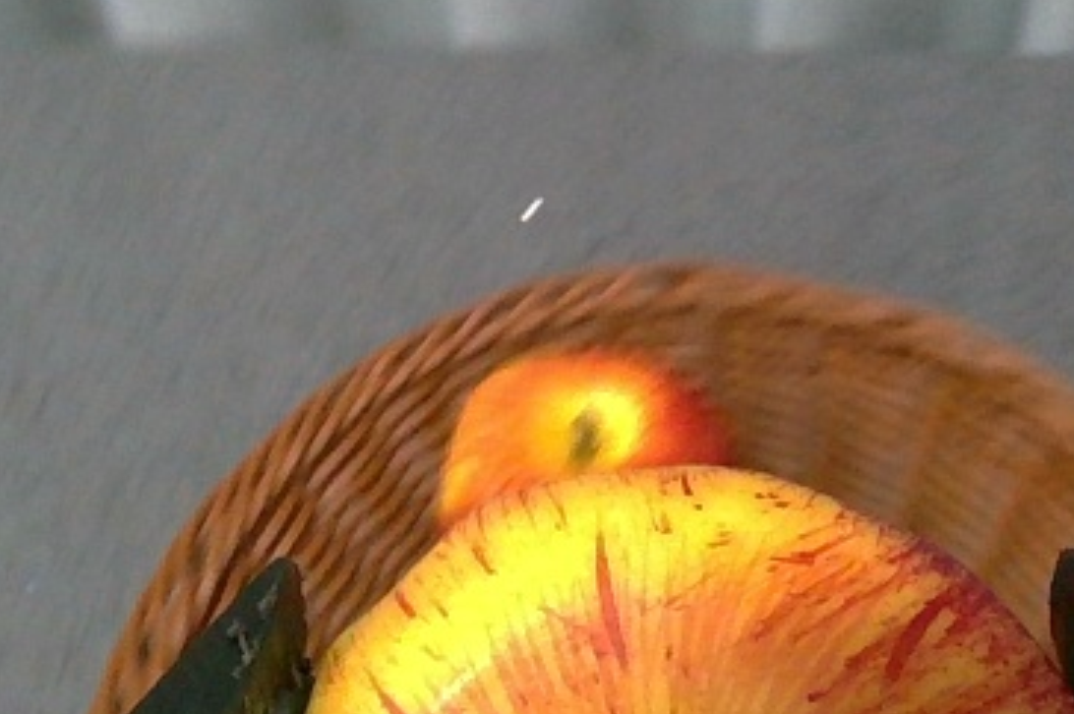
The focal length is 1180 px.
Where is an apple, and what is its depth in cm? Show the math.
Location: (565, 411)
Opposite edges: (447, 448), (703, 392)
Span in pixels = sqrt((703 - 447)**2 + (448 - 392)**2) = 262 px
Actual span ~ 5.9 cm
Depth = focal length * actual span / span in pixels = 1180 * 5.9 / 262 = 26.6 cm
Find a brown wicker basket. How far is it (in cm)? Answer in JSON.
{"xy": [886, 405], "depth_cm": 29.4}
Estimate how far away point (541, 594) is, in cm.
8.3
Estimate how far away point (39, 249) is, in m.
0.44
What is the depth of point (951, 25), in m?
0.51
